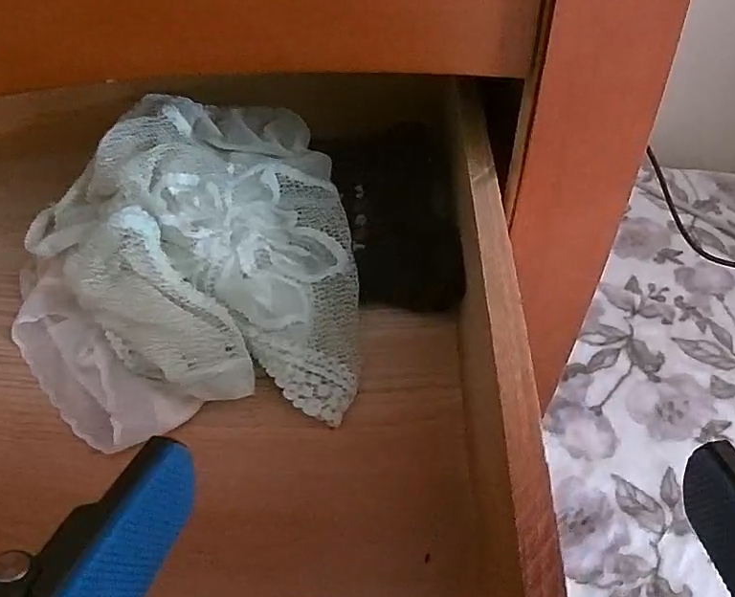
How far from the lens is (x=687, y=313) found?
45.1 cm

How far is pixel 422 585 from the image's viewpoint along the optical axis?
0.571ft

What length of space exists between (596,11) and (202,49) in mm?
128

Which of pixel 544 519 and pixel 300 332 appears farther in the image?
pixel 300 332

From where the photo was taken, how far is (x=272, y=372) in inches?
8.54

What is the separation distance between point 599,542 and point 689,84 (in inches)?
18.81

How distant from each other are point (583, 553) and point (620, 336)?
0.185 metres

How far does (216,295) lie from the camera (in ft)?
0.714

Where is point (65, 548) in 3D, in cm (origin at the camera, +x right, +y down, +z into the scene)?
(-4.8, 3.9, 7.8)

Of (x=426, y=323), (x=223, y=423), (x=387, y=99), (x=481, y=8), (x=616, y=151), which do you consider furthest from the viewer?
(x=387, y=99)

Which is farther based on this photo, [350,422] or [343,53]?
[350,422]

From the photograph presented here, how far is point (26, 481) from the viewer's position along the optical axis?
196 mm

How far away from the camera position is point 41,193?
30.5 cm

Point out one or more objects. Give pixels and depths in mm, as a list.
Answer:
- dark folded garment (406, 227): 252 mm

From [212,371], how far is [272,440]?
0.113ft

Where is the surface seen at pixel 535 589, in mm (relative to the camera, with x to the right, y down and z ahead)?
(35, 65, 115)

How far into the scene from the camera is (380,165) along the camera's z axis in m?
0.269

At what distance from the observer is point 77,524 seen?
0.276 ft
